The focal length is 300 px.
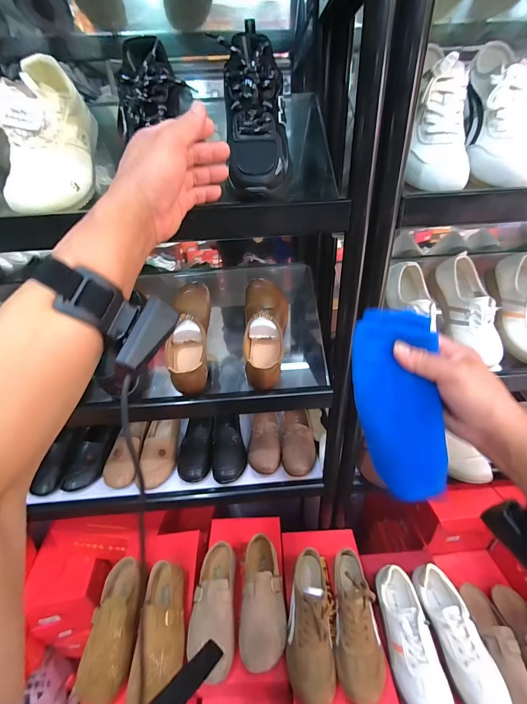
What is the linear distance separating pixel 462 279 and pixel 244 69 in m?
0.547

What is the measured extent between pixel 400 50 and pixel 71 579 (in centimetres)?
130.6

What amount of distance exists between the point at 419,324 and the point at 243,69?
0.365 metres

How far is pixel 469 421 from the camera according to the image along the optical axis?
0.268 meters

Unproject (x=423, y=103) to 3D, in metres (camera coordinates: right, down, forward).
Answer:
(0.217, -0.336, 0.402)

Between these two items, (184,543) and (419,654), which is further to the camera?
(184,543)

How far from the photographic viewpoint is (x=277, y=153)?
15.55 inches

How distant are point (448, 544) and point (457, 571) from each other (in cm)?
5.5

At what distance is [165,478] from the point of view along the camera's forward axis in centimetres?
70.3

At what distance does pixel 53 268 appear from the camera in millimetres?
202

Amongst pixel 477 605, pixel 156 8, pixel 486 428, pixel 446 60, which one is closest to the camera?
pixel 486 428

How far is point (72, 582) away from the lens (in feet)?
2.776

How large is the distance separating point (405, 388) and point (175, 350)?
1.417 ft

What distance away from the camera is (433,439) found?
0.283 m

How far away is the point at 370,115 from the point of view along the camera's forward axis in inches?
13.56

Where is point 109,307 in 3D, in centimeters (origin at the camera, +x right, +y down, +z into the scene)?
(-11.4, -3.3, 21.8)

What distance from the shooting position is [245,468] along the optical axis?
73.2 cm

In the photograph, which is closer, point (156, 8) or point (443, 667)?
point (443, 667)

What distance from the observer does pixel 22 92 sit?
0.364 meters

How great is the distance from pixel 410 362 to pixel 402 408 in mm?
46

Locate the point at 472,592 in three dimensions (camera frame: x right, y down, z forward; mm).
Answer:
(472, 543, 672)

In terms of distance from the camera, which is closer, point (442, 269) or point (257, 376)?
point (257, 376)

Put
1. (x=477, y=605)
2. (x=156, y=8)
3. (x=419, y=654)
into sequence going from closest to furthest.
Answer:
(x=419, y=654)
(x=156, y=8)
(x=477, y=605)
